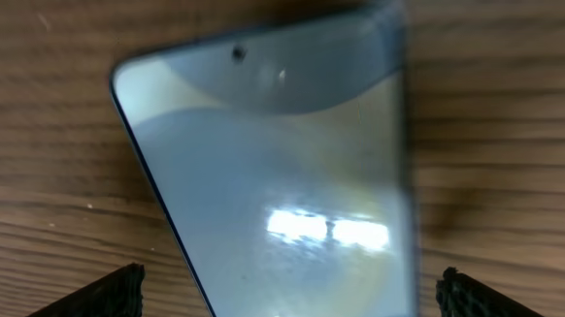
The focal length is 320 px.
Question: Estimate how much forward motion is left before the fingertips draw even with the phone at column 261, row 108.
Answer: 2.1 centimeters.

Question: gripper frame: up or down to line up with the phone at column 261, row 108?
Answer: Up.

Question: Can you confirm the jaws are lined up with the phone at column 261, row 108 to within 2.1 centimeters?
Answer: Nope.

